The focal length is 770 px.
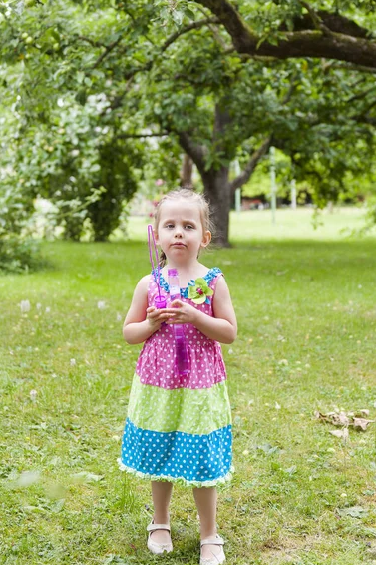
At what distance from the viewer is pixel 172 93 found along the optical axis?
12211mm

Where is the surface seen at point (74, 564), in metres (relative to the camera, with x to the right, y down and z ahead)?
(-0.45, 1.11, 3.03)

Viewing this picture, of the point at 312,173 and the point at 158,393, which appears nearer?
the point at 158,393

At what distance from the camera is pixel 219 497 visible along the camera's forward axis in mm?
3702

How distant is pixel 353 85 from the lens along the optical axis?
48.1 feet

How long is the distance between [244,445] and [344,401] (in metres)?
1.08

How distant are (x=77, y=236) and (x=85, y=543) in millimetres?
16556

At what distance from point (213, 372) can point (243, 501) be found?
2.99 feet

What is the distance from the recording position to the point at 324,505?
3.57m

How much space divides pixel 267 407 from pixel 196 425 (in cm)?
209

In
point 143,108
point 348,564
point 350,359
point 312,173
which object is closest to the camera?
point 348,564

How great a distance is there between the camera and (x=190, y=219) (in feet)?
10.1

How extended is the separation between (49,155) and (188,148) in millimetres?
4532

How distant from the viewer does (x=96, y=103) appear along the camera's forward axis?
1350 centimetres

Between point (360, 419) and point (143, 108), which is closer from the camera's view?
point (360, 419)

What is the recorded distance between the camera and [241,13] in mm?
9775

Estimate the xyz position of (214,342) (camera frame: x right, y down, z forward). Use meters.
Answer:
(0.11, 0.25, 3.13)

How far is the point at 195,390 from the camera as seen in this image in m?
2.99

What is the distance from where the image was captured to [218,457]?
3.03m

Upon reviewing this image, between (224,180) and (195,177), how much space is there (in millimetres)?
26115

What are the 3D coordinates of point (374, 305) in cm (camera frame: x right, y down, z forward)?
(213, 27, 877)

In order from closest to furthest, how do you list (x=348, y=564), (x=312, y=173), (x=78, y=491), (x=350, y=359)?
(x=348, y=564) → (x=78, y=491) → (x=350, y=359) → (x=312, y=173)

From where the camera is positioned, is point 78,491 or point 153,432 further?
point 78,491
